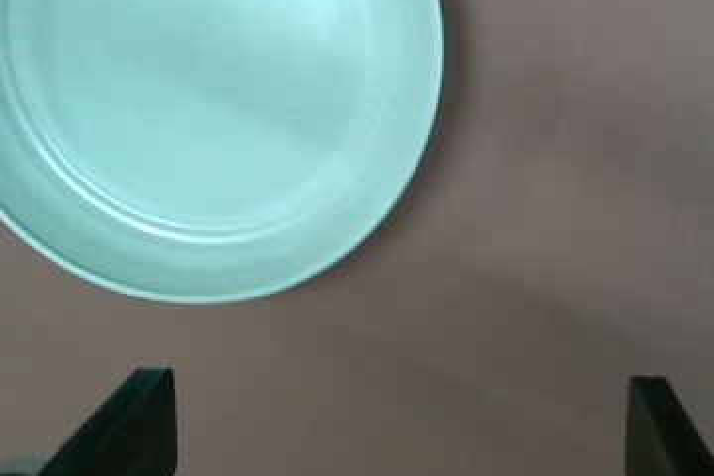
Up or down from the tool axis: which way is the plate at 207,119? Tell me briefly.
Go up.
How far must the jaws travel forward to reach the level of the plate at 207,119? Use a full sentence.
Measured along the approach axis, the fingertips are short of the plate at 207,119 by 14.3 centimetres.
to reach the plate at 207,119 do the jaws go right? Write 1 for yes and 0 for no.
0
